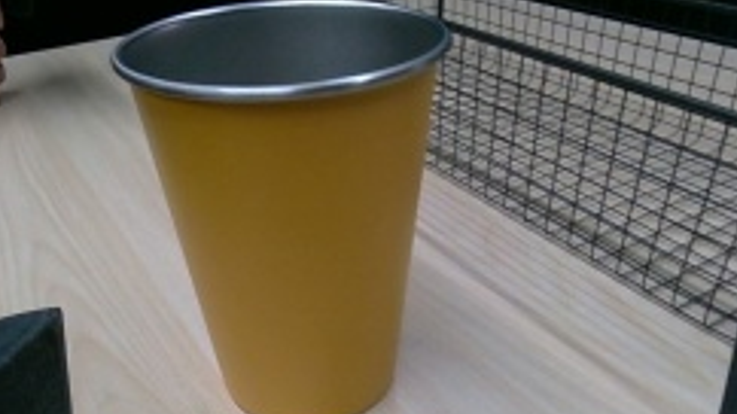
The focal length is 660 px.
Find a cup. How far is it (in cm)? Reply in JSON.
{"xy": [290, 196], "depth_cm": 15.5}
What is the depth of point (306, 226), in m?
0.16
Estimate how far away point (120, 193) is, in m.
0.35
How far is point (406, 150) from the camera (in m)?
0.16
